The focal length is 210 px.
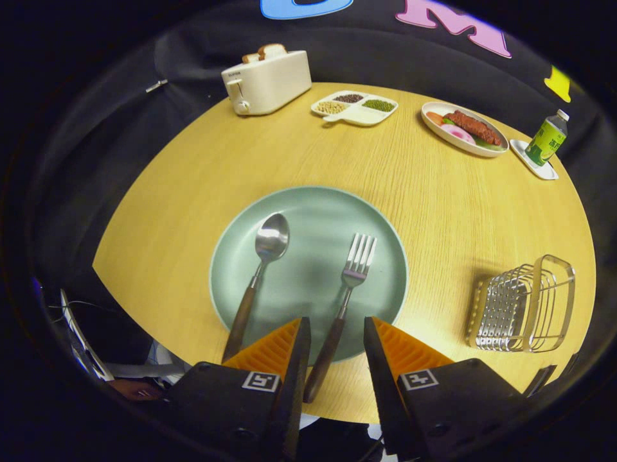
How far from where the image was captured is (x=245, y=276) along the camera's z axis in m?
0.224

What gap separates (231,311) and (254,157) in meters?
0.283

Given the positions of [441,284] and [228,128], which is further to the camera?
[228,128]

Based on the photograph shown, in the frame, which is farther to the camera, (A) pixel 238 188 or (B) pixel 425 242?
(A) pixel 238 188

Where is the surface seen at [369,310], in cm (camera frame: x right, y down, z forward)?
(5.8, 8.9, 18.5)

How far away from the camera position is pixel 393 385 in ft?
0.194

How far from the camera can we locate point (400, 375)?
59mm

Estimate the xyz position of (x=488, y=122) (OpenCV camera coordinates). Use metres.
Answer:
(0.402, -0.306, 0.285)

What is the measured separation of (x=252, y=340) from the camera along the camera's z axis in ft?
0.596

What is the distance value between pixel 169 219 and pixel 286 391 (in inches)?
13.91

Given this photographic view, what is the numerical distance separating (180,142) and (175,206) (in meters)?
0.300

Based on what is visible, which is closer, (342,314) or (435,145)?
(342,314)

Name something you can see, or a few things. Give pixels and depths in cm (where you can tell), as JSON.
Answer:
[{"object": "fork", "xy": [349, 289], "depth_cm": 19.9}, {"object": "green bottle", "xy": [547, 138]}, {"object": "table", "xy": [436, 192], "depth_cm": 24.4}, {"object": "spoon", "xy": [271, 239], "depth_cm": 23.8}, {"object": "white toaster", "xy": [267, 80]}, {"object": "pale green plate", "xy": [313, 205], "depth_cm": 25.2}]

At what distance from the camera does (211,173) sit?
1.126 ft

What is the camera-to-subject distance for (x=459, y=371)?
5.0 centimetres

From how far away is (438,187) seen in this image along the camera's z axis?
248 millimetres

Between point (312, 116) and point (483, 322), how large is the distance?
494 mm

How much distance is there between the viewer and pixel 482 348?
12.2 cm
